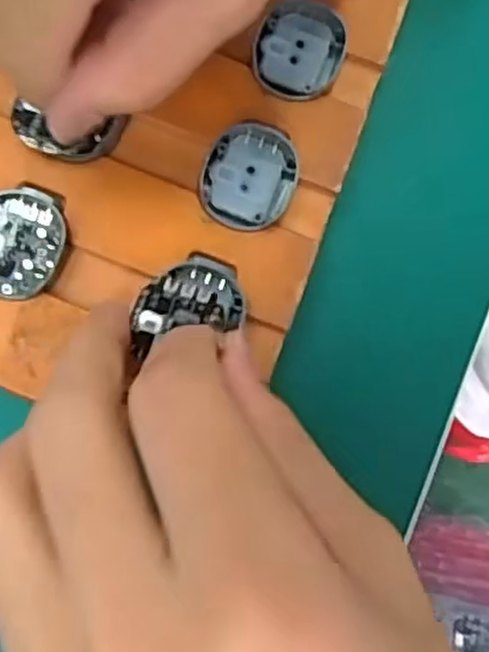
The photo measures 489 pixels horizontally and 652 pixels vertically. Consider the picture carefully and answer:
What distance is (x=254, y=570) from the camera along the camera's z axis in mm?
120

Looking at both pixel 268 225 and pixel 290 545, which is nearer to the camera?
pixel 290 545

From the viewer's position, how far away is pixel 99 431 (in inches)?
5.52

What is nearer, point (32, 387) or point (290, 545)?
point (290, 545)

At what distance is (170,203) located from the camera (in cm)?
20.0

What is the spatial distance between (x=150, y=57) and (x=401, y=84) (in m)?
0.097

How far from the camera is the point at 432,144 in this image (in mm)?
219

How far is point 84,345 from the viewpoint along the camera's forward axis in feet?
0.524

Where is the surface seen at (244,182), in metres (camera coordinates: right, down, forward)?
(0.000, -0.039, 0.201)

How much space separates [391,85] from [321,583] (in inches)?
5.61

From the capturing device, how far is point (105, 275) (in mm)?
203

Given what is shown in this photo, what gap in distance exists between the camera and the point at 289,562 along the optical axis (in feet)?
0.401

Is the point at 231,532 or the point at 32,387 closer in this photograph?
the point at 231,532

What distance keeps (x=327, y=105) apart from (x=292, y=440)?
0.315ft

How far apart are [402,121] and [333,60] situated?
2.7 cm

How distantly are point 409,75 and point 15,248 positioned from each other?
124mm

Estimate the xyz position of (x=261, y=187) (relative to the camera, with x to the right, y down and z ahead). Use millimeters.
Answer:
(5, -38, 202)

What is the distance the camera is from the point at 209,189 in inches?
7.86

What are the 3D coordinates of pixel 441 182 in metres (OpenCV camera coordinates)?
(0.057, -0.042, 0.219)

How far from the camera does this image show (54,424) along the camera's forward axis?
142mm

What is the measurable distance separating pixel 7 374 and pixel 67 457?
0.063 metres
